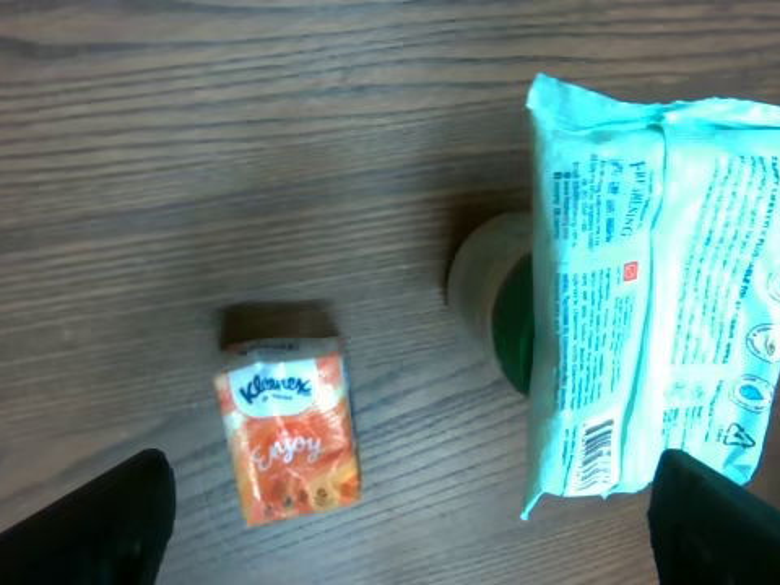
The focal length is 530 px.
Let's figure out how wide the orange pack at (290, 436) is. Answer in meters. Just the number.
0.05
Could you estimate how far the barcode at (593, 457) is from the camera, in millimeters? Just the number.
148
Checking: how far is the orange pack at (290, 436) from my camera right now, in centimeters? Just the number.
22
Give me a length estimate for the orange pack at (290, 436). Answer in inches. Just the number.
3
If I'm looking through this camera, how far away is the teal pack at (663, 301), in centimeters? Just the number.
14
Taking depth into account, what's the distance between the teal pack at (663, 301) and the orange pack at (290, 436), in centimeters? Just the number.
15
